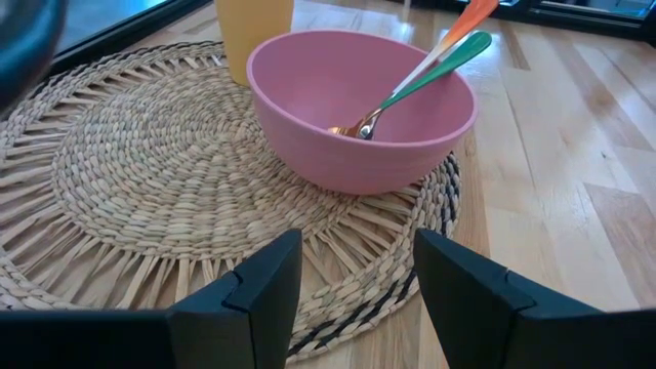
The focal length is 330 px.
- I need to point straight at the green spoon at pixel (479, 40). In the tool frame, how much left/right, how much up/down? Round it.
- Right by 10cm / up by 7cm.
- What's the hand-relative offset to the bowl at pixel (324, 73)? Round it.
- Left by 2cm / up by 5cm / forward by 19cm.
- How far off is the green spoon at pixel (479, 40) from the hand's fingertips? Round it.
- 20cm.
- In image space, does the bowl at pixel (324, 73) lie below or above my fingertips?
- Above.
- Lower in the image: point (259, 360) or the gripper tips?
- Point (259, 360).
